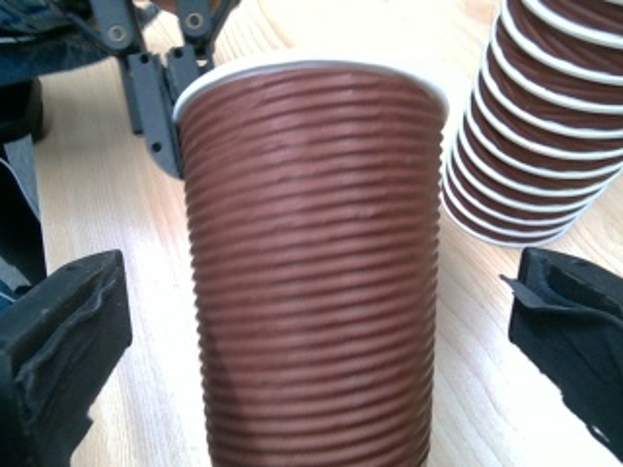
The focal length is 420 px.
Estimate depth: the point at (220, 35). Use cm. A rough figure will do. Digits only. 40
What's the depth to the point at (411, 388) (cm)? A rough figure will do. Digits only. 11
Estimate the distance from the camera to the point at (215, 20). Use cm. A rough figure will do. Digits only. 14
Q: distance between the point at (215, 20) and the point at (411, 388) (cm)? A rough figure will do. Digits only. 13
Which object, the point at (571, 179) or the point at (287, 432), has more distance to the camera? point at (571, 179)
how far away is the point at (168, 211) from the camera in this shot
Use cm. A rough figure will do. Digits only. 30
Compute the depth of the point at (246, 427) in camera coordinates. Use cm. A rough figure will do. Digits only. 11
